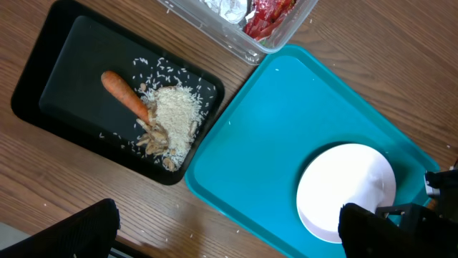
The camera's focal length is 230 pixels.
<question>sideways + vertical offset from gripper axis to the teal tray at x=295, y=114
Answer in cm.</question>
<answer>It's 11 cm to the right and 8 cm down in the gripper's frame.</answer>
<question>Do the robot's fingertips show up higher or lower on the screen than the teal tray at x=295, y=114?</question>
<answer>The robot's fingertips are lower in the frame.</answer>
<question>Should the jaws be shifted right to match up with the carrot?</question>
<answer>nope</answer>
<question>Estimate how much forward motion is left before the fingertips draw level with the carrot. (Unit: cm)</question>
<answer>About 27 cm along the axis.</answer>
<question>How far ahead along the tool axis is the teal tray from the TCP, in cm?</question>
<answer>Approx. 30 cm.</answer>
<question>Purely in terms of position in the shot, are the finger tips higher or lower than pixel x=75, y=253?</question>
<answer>In the shot, the finger tips appear higher than pixel x=75, y=253.</answer>
